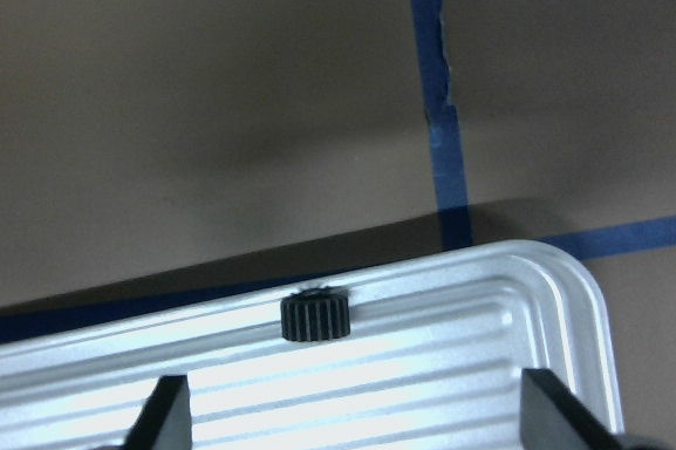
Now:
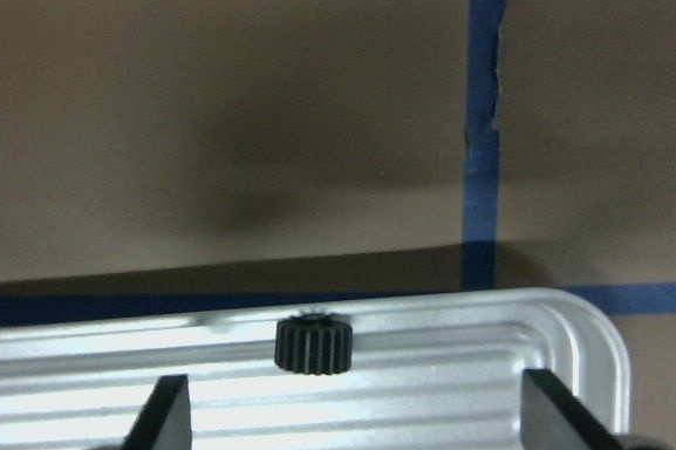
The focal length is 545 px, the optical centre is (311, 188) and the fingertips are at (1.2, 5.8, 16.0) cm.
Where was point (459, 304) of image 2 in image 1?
[444, 264]
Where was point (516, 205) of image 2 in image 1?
[481, 171]
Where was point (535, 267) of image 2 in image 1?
[508, 224]
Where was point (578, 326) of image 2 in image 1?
[555, 272]
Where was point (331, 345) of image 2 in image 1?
[328, 314]
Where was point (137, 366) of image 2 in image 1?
[166, 357]
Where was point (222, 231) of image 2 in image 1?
[224, 228]
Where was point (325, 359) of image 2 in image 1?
[324, 326]
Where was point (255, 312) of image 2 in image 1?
[261, 294]
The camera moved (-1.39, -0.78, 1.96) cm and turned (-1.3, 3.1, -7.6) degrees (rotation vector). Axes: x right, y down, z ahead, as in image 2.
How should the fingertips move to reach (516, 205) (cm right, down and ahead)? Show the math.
In image 1: (481, 171)
Lens distortion: small
With the camera's turn undone = (481, 171) rotated by (1.3, -3.1, 7.6) degrees = (451, 179)
Shift in x = 451 − 516 = -65 px
Pixels from centre = 451 − 311 = 140 px
Depth = (focal length × move right − pixels from centre × move ahead) / shift = (545 × (-1.39) − 140 × 1.96) / (-65) = (-757.55 − 274.4) / (-65) = -1031.95 / (-65) = 15.9 cm
Right of the camera = (x − centre x) × depth / focal length = (516 − 311) × 15.9 / 545 = 6.0 cm
Down from the camera = (y − centre y) × depth / focal length = (205 − 188) × 15.9 / 545 = 0.5 cm
Offset = (right, down, depth) − fingertips = (6.0, 0.5, 15.9) − (1.2, 5.8, 16.0) = (4.8, -5.3, -0.1) cm
Would closing now pinch that exact spot? no
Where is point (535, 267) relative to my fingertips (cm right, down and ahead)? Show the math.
In image 1: (508, 224)
Lens distortion: small
With the camera's turn undone = (508, 224) rotated by (1.3, -3.1, 7.6) degrees = (470, 234)
Shift in x = 470 − 535 = -65 px
Pixels from centre = 470 − 311 = 159 px
Depth = (focal length × move right − pixels from centre × move ahead) / shift = (545 × (-1.39) − 159 × 1.96) / (-65) = (-757.55 − 311.64) / (-65) = -1069.19 / (-65) = 16.4 cm
Right of the camera = (x − centre x) × depth / focal length = (535 − 311) × 16.4 / 545 = 6.7 cm
Down from the camera = (y − centre y) × depth / focal length = (267 − 188) × 16.4 / 545 = 2.4 cm
Offset = (right, down, depth) − fingertips = (6.7, 2.4, 16.4) − (1.2, 5.8, 16.0) = (5.5, -3.4, 0.4) cm
Would closing now pinch that exact spot? no
